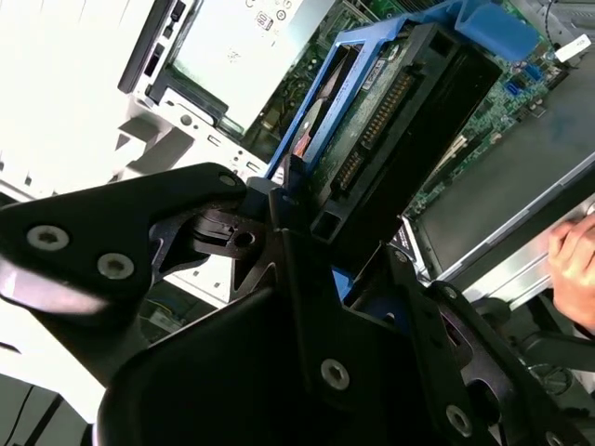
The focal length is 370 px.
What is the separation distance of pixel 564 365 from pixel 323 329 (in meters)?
1.022

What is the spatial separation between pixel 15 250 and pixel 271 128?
372 millimetres

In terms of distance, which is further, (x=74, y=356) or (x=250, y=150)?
(x=250, y=150)

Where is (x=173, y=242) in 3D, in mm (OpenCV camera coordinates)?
(-35, 6, 105)

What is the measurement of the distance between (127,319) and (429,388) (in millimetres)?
61

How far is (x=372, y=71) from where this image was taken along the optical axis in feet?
0.462

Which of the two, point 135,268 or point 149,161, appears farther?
point 149,161

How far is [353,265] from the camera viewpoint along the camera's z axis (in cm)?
13.1

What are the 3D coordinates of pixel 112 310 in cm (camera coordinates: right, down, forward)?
(-3.3, 1.6, 6.6)

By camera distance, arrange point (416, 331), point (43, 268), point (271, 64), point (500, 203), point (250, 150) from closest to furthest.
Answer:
point (43, 268), point (416, 331), point (271, 64), point (250, 150), point (500, 203)

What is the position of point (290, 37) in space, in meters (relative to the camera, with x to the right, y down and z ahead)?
(-0.004, -0.135, 0.268)

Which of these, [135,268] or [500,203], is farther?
[500,203]

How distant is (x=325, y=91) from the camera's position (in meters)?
0.202

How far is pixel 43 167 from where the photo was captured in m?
0.521

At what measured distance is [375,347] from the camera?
8.3 cm

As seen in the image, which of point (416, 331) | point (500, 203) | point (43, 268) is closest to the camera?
point (43, 268)

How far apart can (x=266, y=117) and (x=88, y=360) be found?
0.379 metres

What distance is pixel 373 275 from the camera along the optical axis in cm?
12.5

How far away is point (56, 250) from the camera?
6.5cm

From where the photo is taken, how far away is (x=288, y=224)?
0.106m

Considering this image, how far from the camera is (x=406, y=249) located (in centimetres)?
41.3

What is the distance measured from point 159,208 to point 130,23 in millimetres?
426

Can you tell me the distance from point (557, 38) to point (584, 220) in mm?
239
